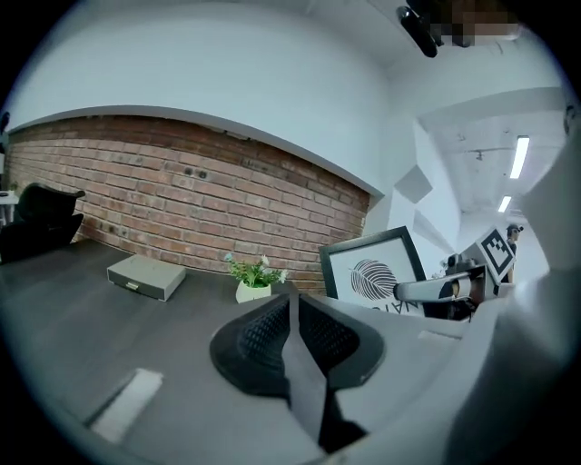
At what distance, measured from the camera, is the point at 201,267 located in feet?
1.869

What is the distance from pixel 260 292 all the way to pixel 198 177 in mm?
557

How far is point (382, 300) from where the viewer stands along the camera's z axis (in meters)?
0.158

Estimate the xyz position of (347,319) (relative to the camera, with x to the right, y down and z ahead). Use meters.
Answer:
(0.029, 0.049, 0.064)

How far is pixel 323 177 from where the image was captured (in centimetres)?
77.2

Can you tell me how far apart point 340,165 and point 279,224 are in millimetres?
443

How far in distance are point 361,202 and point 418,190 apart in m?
0.467

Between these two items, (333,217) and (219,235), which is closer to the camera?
(219,235)

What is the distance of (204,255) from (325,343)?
66.7 cm

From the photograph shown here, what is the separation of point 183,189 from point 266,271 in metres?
0.514

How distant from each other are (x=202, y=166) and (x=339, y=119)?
74.7 centimetres

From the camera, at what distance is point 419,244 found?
5.041 ft

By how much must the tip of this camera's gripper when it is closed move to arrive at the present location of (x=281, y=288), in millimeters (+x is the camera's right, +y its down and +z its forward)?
(-61, 231, 521)

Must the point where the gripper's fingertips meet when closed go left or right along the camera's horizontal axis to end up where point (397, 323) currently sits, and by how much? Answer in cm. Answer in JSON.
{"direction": "right", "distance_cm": 4.4}

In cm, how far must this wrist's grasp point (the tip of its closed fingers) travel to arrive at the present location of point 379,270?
13.5

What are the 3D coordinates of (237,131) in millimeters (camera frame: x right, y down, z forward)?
(-244, -434, 505)

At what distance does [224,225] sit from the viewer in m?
0.598

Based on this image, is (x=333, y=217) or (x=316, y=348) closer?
(x=316, y=348)

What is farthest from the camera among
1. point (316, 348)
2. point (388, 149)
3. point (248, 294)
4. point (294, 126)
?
point (388, 149)

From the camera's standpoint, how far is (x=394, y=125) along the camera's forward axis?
753mm

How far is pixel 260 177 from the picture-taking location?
0.637 m

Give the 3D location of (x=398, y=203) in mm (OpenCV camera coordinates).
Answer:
(749, -182, 820)

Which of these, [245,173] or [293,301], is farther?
[245,173]

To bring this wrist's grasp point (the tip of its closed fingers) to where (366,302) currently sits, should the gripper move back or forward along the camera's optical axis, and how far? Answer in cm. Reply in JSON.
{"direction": "forward", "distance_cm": 5.4}

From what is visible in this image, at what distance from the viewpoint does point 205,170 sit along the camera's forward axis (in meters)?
0.535

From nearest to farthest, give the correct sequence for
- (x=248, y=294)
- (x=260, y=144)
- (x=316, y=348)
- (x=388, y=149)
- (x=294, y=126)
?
1. (x=316, y=348)
2. (x=248, y=294)
3. (x=294, y=126)
4. (x=260, y=144)
5. (x=388, y=149)

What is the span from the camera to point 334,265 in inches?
7.73
